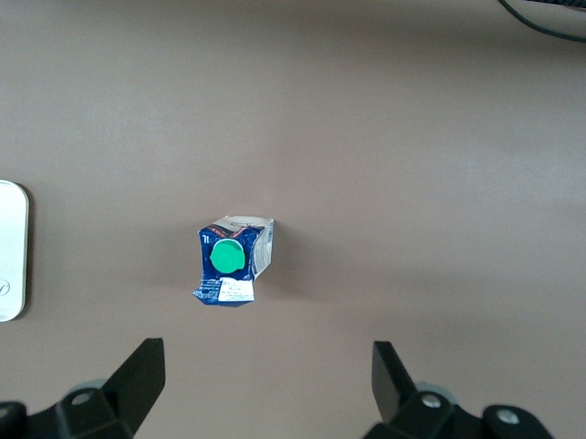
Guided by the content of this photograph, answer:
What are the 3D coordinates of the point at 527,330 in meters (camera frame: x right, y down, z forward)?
(0.368, 0.174, 0.555)

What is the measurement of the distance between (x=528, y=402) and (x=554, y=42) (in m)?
0.559

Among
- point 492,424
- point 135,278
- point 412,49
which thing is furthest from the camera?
point 135,278

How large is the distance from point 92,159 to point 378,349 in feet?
1.777

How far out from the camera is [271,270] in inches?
21.58

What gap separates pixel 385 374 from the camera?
0.413 ft

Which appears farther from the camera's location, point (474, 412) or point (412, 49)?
point (474, 412)

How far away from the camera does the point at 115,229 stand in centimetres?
54.4

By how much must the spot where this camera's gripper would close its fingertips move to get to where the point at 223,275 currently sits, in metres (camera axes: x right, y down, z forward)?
(-0.060, -0.005, 0.188)

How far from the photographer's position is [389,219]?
54.0cm

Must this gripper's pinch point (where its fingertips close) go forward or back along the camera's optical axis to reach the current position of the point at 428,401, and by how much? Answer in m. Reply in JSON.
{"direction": "back", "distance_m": 0.061}

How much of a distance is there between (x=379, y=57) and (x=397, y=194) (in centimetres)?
20.4

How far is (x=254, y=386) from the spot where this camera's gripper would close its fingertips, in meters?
0.455

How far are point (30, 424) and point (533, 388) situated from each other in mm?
684

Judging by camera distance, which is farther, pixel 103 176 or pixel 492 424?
pixel 103 176

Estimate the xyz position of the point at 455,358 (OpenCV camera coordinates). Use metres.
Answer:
(0.255, 0.218, 0.559)

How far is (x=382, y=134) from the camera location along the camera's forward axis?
1.735 feet

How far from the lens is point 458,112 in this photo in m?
0.525

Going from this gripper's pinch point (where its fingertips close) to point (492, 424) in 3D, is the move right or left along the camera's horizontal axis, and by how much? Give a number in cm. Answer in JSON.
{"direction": "right", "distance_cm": 6.3}

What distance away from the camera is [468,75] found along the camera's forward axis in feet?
1.708

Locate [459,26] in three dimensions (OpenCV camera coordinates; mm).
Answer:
(240, -286, 515)

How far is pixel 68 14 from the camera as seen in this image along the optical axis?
516 mm

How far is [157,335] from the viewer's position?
55.9cm

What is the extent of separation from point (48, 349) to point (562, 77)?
897 mm

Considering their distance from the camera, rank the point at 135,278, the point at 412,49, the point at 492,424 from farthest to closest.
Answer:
the point at 135,278 > the point at 412,49 > the point at 492,424

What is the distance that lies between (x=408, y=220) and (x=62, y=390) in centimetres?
61.5

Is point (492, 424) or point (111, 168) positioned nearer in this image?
point (492, 424)
